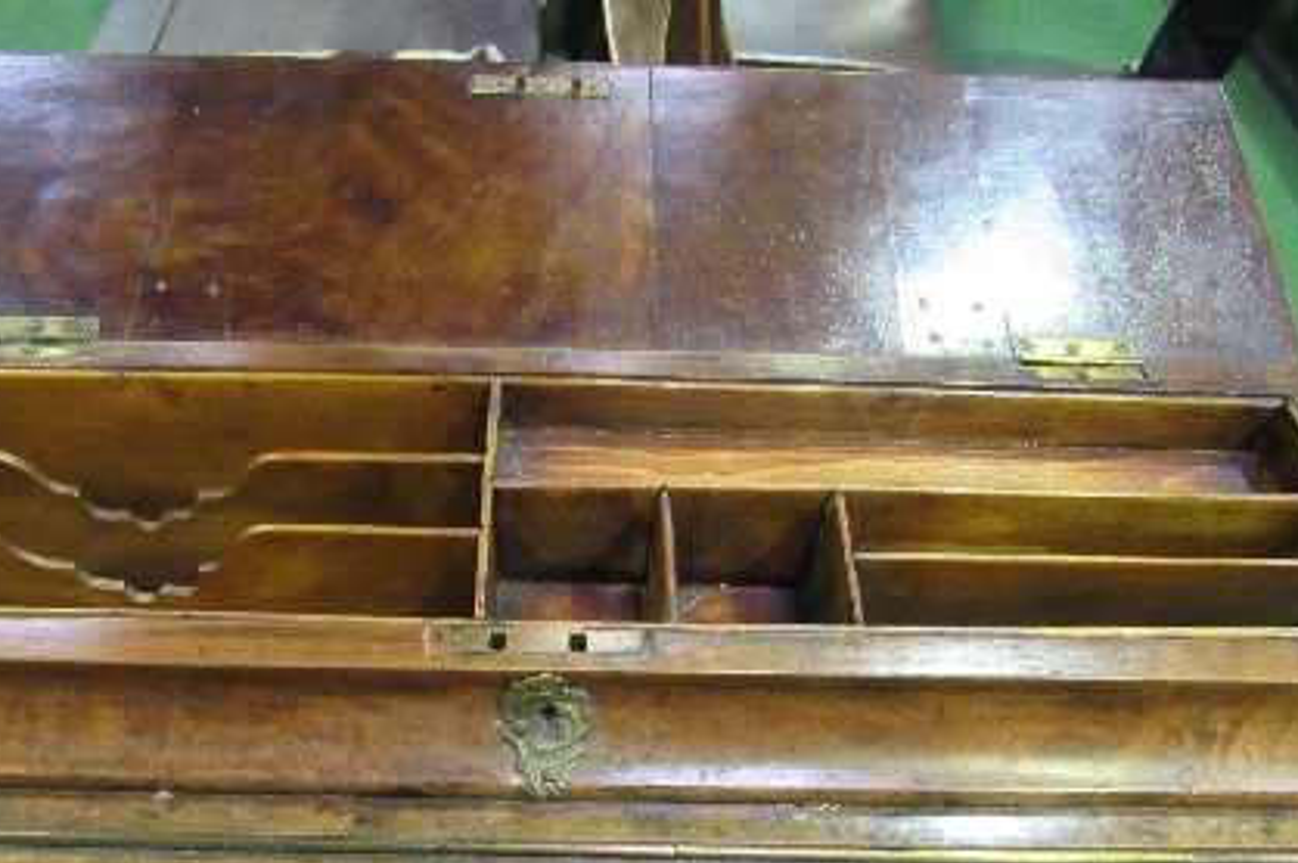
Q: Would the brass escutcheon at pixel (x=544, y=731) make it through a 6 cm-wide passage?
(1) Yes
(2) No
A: (1)
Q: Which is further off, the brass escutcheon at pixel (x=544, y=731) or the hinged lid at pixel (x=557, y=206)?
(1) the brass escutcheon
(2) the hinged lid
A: (2)
